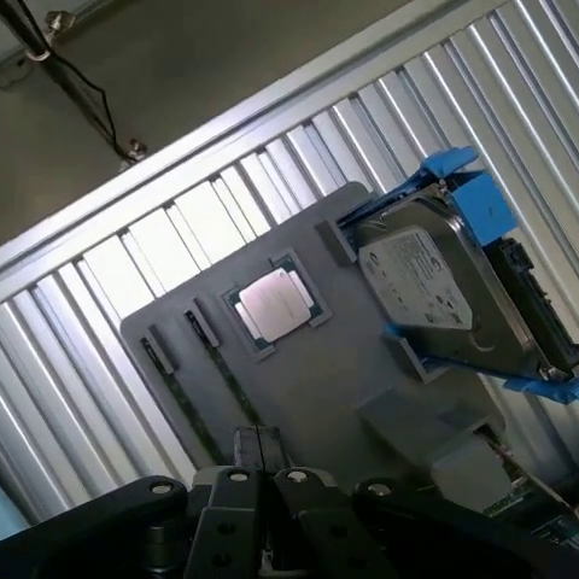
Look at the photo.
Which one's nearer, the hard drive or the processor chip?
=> the hard drive
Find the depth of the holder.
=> 0.344 meters
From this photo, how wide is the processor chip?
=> 0.048 meters
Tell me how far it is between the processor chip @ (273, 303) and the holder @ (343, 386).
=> 0.081 meters
